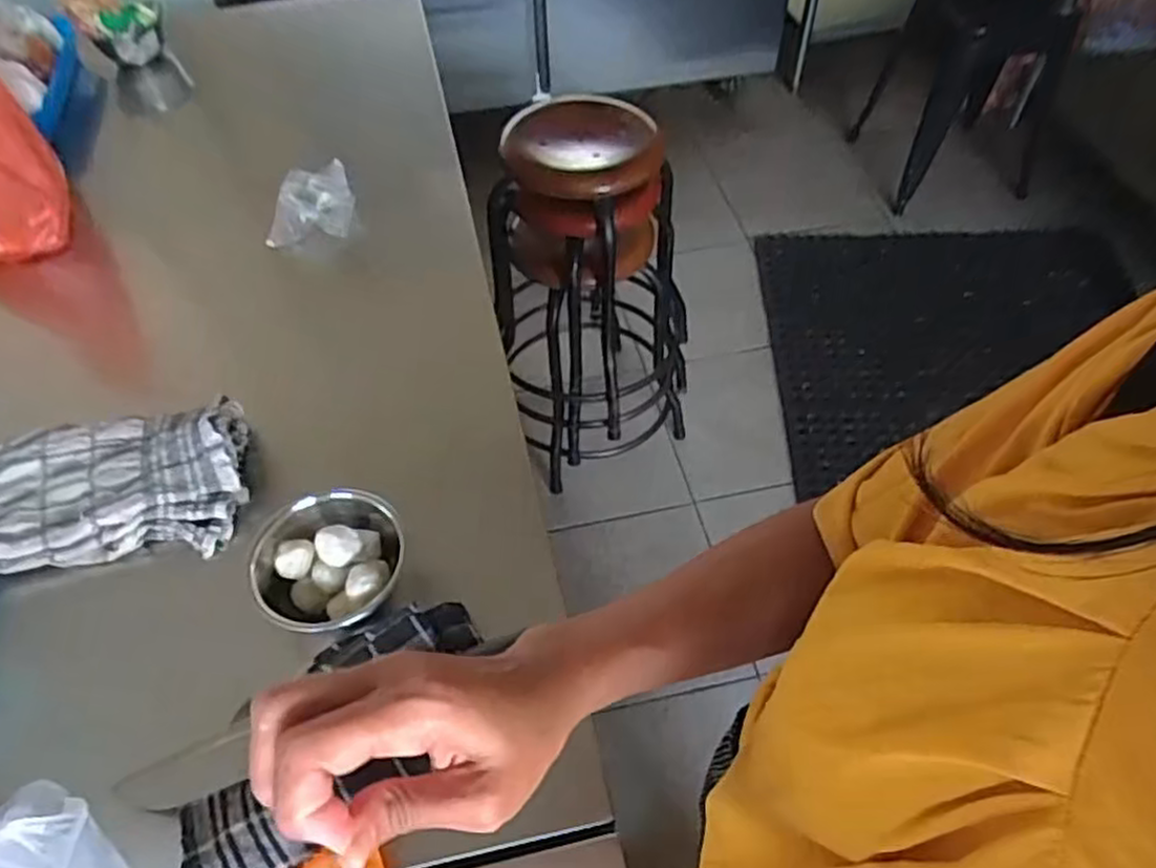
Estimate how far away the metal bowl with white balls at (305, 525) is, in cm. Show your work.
Endpoints: (248, 558), (404, 558)
Physical size ≈ 11.3 cm
Size in pixels = 404 - 248 = 156 px
Focal length ≈ 760 px
Depth = focal length · physical size / size in pixels = 760 · 11.3 / 156 = 55.1 cm
